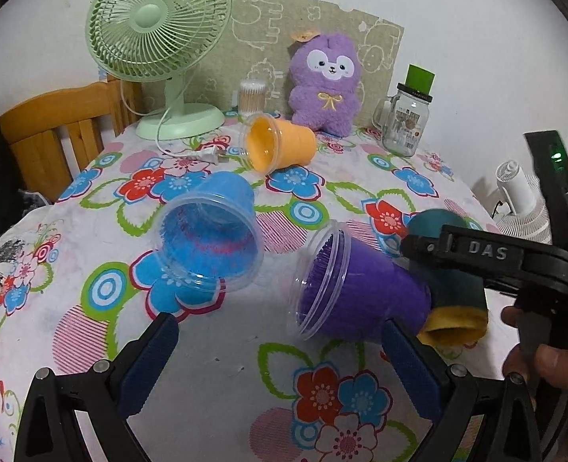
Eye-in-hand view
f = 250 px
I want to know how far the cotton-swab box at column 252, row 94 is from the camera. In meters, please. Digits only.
0.431
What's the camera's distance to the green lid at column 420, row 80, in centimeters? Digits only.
33.3
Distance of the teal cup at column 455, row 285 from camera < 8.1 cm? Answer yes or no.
No
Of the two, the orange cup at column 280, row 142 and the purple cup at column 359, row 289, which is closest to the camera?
purple cup
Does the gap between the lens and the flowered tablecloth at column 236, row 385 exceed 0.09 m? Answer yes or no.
Yes
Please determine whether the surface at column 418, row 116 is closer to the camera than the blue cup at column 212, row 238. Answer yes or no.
No
